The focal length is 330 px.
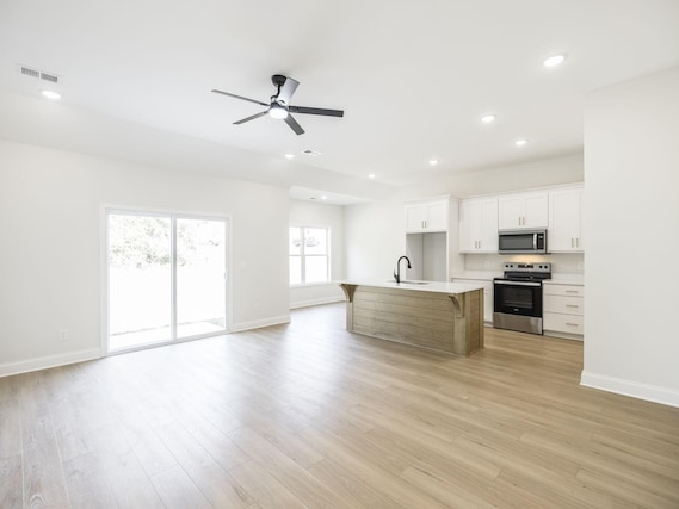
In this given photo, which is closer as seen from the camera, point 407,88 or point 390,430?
point 390,430

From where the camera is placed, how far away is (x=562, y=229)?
5325mm

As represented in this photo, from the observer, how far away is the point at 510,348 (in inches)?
183

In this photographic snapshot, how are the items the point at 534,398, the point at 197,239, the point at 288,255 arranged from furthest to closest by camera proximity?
the point at 288,255
the point at 197,239
the point at 534,398

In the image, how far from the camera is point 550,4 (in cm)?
216

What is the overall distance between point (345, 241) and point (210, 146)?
5124 mm

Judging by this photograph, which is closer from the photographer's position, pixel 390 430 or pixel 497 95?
pixel 390 430

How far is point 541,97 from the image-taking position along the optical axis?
3467 mm

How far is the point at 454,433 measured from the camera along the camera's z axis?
8.21ft

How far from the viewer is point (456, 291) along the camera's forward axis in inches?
168

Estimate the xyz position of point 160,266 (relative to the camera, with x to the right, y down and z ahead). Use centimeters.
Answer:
(-272, 18, 503)

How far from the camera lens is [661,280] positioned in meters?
2.97

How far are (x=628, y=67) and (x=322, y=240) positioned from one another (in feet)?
22.5

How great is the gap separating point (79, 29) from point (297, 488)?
3394 mm

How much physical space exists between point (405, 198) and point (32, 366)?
7.08 metres

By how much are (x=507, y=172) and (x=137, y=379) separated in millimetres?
6666

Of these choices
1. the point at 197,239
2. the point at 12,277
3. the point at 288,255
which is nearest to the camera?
the point at 12,277

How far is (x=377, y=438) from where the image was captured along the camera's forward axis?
8.00 feet

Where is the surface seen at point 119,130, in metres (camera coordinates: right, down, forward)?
(-2.65, -1.50, 3.99)

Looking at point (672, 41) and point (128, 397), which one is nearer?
point (672, 41)

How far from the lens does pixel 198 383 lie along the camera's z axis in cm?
352

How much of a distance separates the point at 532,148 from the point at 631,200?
239 cm

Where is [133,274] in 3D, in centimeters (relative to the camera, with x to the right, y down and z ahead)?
(-296, 29, 475)
